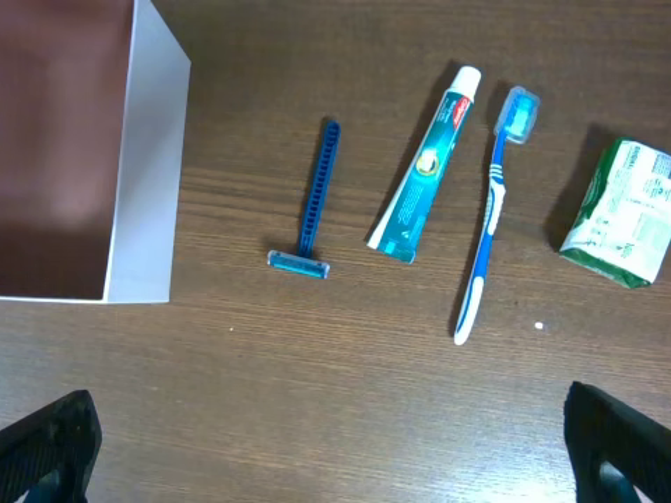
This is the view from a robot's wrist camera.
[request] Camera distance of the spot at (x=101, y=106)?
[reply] The depth of the spot at (x=101, y=106) is 0.353 m.
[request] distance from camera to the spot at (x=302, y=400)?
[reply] The scene depth at the spot at (x=302, y=400) is 0.327 m.
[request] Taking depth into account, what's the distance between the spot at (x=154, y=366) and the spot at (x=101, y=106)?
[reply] The vector from the spot at (x=154, y=366) to the spot at (x=101, y=106) has a length of 0.210 m.
